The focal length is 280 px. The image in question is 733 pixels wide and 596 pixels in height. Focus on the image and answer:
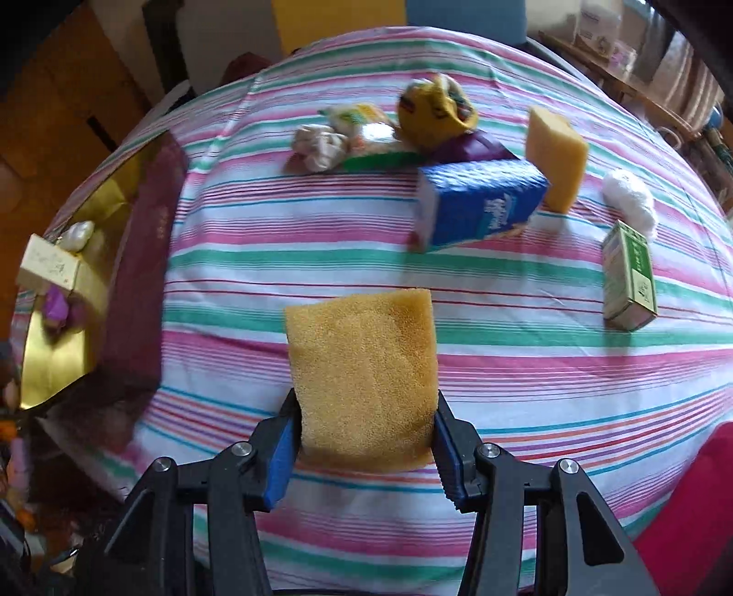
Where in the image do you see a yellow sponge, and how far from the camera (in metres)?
(362, 371), 0.101 metres

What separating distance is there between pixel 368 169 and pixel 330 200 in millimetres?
41

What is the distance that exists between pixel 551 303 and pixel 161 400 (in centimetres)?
25.4

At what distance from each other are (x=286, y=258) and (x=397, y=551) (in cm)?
18.0

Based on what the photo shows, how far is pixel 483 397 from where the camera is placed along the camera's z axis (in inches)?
5.06

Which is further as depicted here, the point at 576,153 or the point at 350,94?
the point at 350,94

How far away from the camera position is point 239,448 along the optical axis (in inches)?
2.95

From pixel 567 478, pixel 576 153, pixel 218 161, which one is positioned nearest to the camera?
pixel 567 478

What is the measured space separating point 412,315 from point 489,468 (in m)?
0.061

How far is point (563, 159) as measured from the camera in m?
0.131

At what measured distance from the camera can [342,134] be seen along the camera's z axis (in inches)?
7.44

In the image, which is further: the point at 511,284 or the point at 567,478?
the point at 511,284

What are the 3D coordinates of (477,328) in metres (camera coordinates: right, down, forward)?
(0.060, 0.004, 0.142)

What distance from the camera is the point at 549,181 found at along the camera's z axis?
0.153 meters

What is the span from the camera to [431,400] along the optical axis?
0.101 metres

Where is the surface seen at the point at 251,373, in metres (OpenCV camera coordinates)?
(-0.062, 0.029, 0.144)

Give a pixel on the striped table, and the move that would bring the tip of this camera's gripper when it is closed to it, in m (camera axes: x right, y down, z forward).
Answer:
(504, 366), offset (0.072, -0.012, 0.004)

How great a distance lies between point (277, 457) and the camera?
0.256 ft

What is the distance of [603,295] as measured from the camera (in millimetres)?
139
